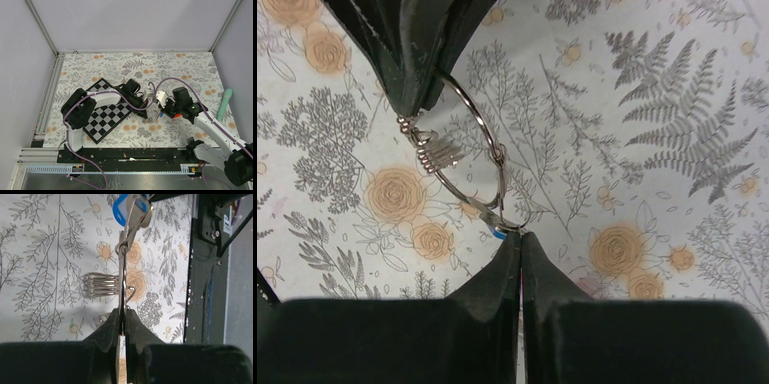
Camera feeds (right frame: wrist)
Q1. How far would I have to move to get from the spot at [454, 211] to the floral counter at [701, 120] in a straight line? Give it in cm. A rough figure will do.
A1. 20

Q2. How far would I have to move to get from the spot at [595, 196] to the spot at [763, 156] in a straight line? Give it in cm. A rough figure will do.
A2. 15

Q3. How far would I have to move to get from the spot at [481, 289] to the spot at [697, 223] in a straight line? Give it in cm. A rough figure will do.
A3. 25

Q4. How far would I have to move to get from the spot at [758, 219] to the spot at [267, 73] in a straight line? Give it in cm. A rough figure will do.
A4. 38

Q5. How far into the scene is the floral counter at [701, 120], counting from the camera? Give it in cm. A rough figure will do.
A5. 27

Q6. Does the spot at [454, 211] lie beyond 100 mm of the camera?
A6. yes

